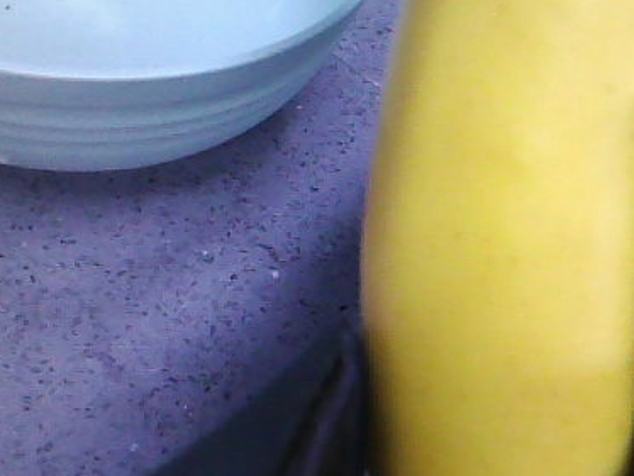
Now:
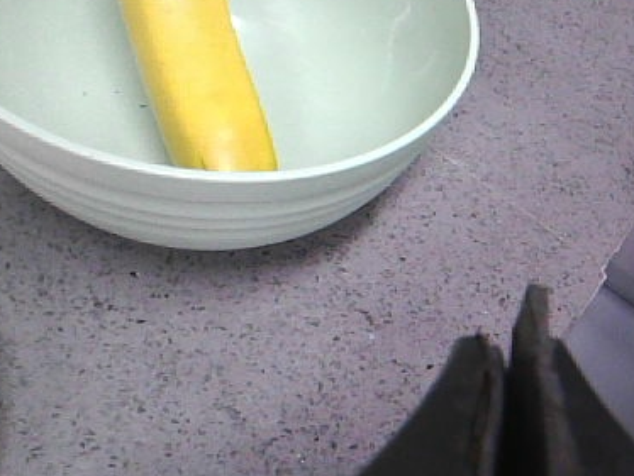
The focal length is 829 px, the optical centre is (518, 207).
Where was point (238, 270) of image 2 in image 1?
[117, 198]
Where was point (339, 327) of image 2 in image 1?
[238, 264]
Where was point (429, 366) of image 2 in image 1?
[343, 307]
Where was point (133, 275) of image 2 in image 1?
out of view
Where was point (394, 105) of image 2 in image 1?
[301, 13]
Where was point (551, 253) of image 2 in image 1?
hidden
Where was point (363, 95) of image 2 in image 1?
[267, 2]
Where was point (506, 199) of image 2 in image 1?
hidden
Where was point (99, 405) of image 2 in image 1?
out of view
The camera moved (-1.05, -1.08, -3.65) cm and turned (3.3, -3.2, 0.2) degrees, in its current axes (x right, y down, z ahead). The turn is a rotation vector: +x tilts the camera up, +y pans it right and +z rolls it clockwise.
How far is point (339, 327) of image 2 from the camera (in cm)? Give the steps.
In image 1: (238, 264)
Lens distortion: small
Corrected for the turn = (238, 264) rotated by (-3.3, 3.2, -0.2) degrees = (288, 312)
Shift in x = 288 − 339 = -51 px
Pixels from centre = 288 − 518 = -230 px
Depth = (focal length × move right − pixels from centre × move ahead) ÷ shift = (829 × (-1.05) − (-230) × (-3.65)) ÷ (-51) = (-870.45 − 839.5) ÷ (-51) = -1709.95 ÷ (-51) = 33.5 cm
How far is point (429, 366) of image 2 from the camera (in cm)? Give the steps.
In image 1: (343, 307)
Lens distortion: small
Corrected for the turn = (343, 307) rotated by (-3.3, 3.2, -0.2) degrees = (390, 355)
Shift in x = 390 − 429 = -39 px
Pixels from centre = 390 − 518 = -128 px
Depth = (focal length × move right − pixels from centre × move ahead) ÷ shift = (829 × (-1.05) − (-128) × (-3.65)) ÷ (-39) = (-870.45 − 467.2) ÷ (-39) = -1337.65 ÷ (-39) = 34.3 cm
